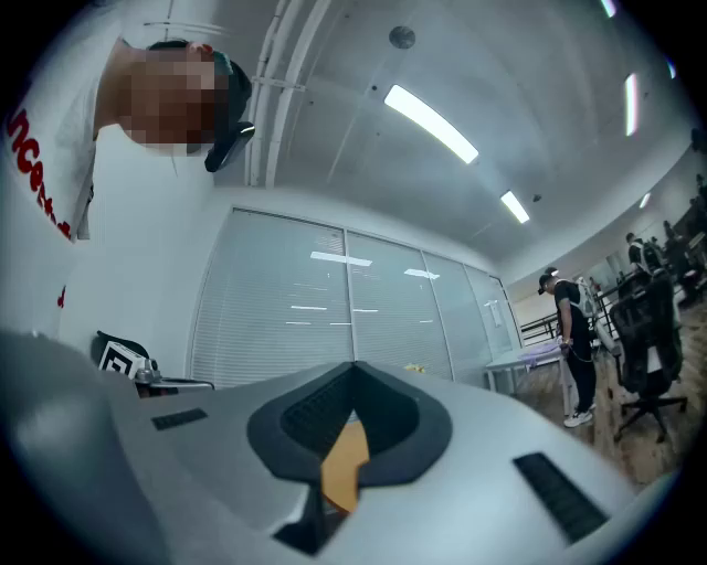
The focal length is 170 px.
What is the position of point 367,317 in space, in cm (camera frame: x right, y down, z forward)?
(10.5, 30.0, 133.2)

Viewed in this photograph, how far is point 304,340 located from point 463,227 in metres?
3.96

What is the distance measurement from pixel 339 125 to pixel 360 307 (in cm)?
214.6

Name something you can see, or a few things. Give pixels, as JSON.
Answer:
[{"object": "person", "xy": [571, 343]}, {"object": "blind-covered glass wall", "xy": [331, 309]}, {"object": "black office chair", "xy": [646, 331]}]

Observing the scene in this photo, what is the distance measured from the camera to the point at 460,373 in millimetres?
1476

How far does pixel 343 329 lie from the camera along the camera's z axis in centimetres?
120.8

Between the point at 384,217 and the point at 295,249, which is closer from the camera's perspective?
the point at 295,249

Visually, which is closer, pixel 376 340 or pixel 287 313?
pixel 287 313

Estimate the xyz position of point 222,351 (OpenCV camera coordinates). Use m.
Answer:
(-0.795, 0.431, 0.811)

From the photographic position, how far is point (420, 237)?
223.7 cm

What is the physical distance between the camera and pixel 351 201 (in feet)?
6.41

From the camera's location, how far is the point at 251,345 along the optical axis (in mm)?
902

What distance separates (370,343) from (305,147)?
2409 millimetres

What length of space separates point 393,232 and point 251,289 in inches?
66.26

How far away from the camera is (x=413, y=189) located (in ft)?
8.37

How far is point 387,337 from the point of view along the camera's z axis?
132.4 centimetres

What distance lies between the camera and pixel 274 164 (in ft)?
4.16

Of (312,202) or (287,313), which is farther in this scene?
(312,202)
